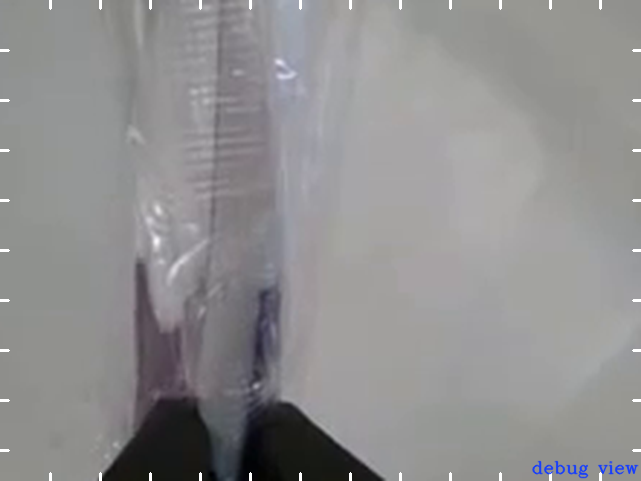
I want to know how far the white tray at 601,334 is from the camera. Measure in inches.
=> 7.1 inches
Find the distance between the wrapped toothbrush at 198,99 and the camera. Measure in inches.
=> 6.1 inches
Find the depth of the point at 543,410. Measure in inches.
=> 7.1 inches
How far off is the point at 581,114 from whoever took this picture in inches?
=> 6.7 inches
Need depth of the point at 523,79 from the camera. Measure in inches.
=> 6.5 inches
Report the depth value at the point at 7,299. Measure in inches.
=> 6.3 inches
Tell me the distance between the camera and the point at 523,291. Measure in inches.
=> 6.9 inches
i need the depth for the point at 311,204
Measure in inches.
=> 6.5 inches
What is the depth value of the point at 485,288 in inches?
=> 6.8 inches
